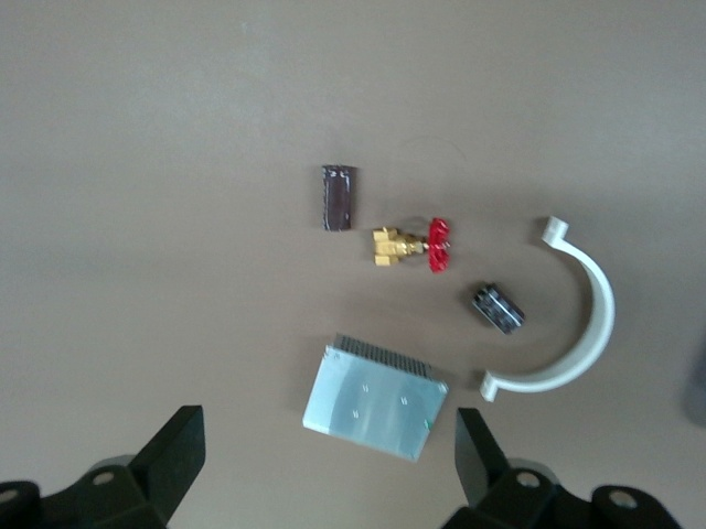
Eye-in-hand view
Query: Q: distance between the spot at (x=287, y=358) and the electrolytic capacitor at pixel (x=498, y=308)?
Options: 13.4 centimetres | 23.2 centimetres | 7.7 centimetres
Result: 23.2 centimetres
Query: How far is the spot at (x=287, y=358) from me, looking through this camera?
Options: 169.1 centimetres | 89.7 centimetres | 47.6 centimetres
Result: 47.6 centimetres
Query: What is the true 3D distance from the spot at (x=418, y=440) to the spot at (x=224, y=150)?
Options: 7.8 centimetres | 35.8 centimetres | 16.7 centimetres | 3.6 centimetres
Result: 35.8 centimetres
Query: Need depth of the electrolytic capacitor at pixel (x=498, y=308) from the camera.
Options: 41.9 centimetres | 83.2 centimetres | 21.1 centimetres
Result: 41.9 centimetres
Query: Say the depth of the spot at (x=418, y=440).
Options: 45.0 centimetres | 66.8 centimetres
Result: 45.0 centimetres
